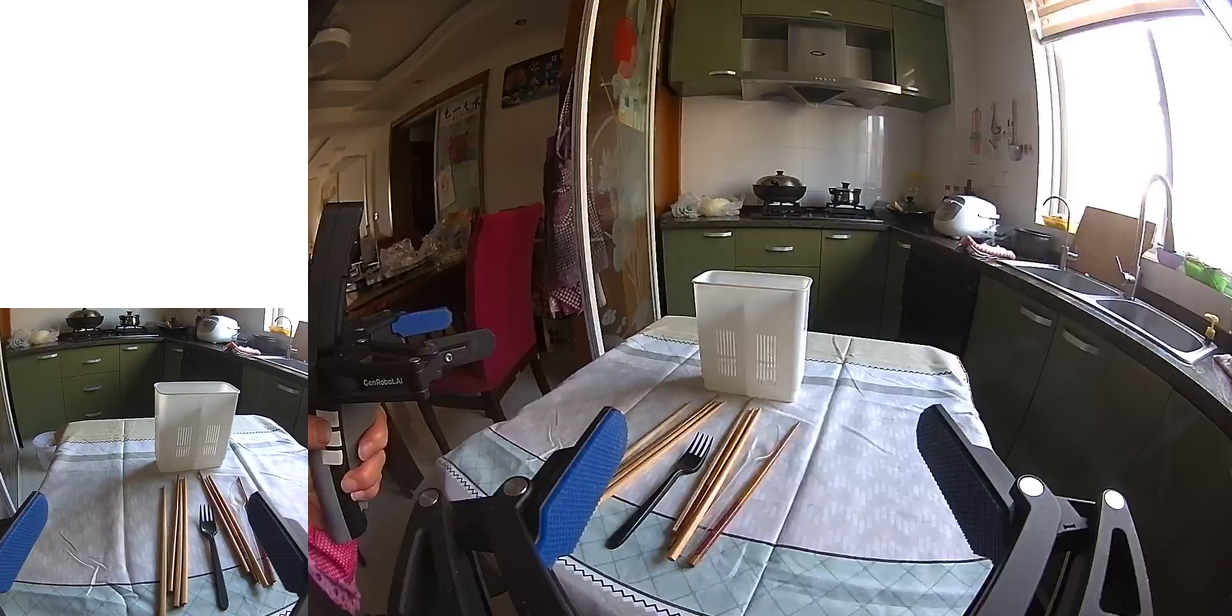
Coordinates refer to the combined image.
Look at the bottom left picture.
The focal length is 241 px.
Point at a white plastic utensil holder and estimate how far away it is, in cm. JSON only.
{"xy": [195, 427], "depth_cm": 40.3}
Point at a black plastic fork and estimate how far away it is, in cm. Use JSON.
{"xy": [212, 552], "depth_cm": 28.1}
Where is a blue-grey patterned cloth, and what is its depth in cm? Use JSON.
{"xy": [90, 484], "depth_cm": 41.0}
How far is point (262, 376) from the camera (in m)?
1.12
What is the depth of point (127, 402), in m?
2.03
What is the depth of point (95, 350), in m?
1.71
